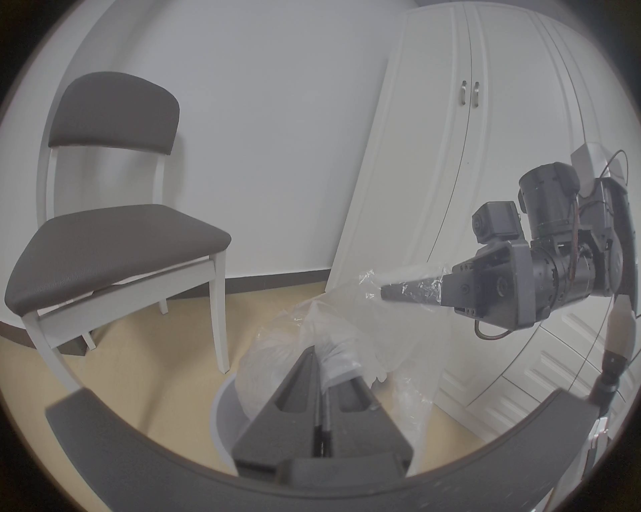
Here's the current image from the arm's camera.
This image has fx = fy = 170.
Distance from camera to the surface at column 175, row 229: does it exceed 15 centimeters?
Yes.
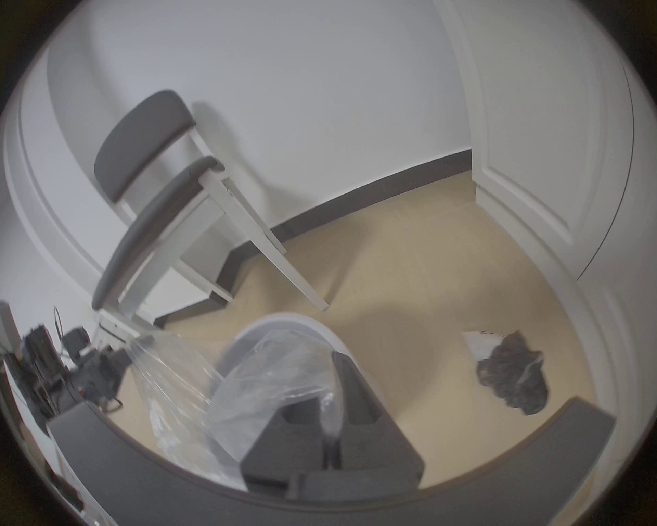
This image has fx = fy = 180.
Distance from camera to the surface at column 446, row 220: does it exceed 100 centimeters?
No.
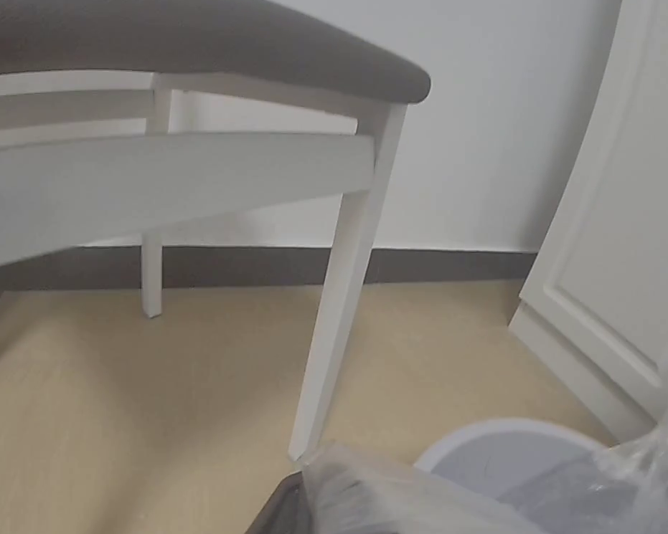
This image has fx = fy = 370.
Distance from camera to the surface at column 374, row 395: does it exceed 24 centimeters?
Yes.
